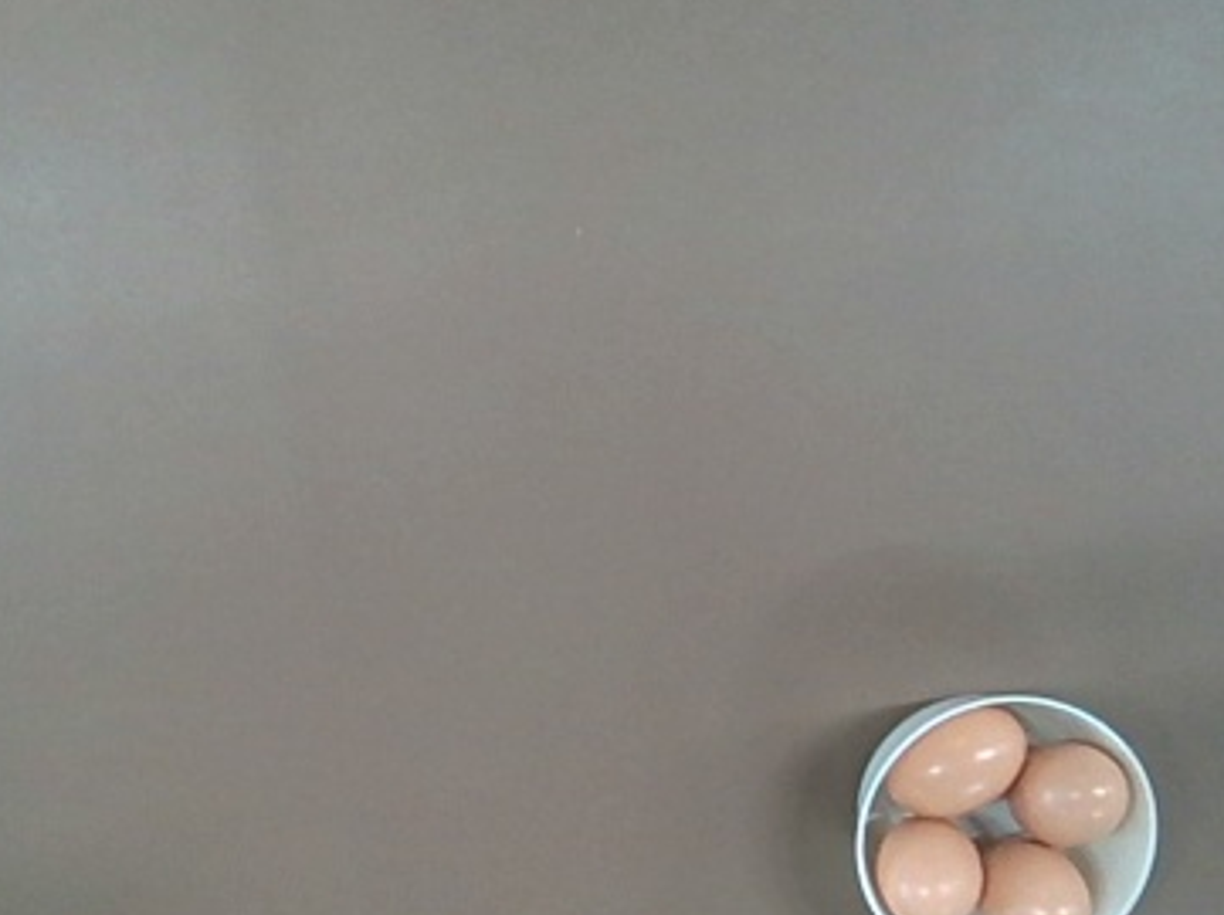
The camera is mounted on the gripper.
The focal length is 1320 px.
[request] Does the egg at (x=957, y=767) measure more than 2 inches in width?
[reply] no
[request] Assuming the camera doesn't move, which way should the white bowl at (x=1117, y=862) be pushed sideways so it sits in the horizontal centre of the image?
[reply] left
